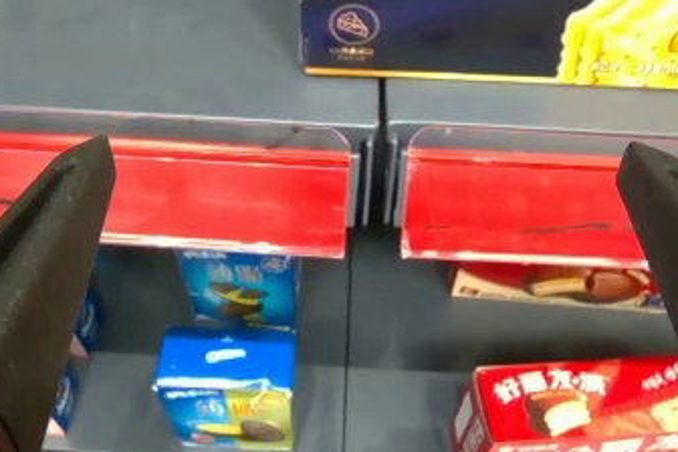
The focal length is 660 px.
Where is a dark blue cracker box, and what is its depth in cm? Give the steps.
Location: (227, 370)
Endpoints: (154, 389), (293, 389)
Span in pixels = 293 - 154 = 139 px
True span ≈ 10.2 cm
Distance = focal length * true span / span in pixels = 660 * 10.2 / 139 = 48.4 cm
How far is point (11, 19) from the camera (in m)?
0.265
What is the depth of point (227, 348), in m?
0.491
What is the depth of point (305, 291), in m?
0.658
